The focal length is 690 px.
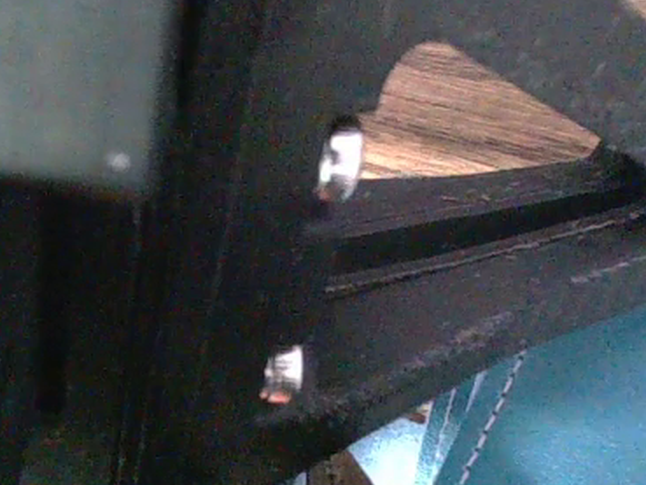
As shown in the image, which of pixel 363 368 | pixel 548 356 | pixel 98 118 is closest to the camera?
pixel 98 118

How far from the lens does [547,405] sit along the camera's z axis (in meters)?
0.118

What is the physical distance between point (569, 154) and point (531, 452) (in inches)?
1.99

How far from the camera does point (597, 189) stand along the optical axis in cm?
8.8

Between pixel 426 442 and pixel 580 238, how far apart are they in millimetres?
59

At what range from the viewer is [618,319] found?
112 millimetres

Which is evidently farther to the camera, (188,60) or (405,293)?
(405,293)

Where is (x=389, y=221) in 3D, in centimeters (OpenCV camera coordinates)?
(0.8, -0.3, 8.6)

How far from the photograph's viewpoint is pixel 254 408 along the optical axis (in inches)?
2.32

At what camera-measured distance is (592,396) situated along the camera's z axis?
0.376 ft

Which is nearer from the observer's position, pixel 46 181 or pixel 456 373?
pixel 46 181

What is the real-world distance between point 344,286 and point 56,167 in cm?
5.6

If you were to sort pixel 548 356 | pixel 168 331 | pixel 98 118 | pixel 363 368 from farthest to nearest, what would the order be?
1. pixel 548 356
2. pixel 363 368
3. pixel 168 331
4. pixel 98 118

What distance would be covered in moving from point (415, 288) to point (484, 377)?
0.163 feet

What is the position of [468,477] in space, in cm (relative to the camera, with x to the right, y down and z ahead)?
(2.6, 4.2, 12.4)

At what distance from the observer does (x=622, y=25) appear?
5.6cm

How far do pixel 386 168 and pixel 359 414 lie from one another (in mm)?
68

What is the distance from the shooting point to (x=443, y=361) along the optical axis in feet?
0.239

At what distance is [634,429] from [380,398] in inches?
2.42

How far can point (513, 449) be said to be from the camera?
12.0 cm

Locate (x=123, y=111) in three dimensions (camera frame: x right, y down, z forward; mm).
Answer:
(-7, -5, 25)

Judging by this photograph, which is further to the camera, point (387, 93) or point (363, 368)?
point (387, 93)

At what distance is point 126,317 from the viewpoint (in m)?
0.047
